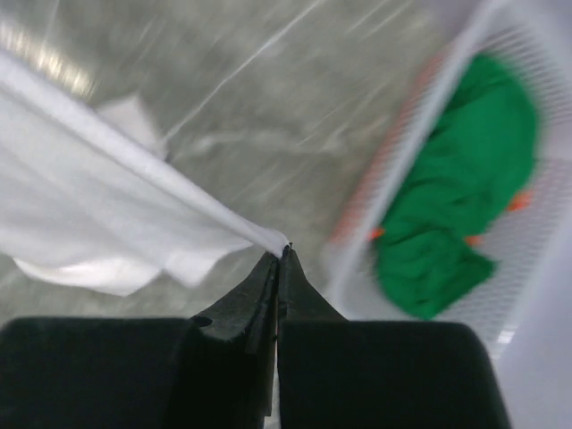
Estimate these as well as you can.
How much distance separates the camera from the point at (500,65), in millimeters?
368
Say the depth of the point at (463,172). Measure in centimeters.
37.6
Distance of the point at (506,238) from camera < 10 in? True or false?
False.
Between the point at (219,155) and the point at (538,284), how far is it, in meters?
0.396
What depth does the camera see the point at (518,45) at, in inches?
13.9
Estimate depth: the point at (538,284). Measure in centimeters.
41.2
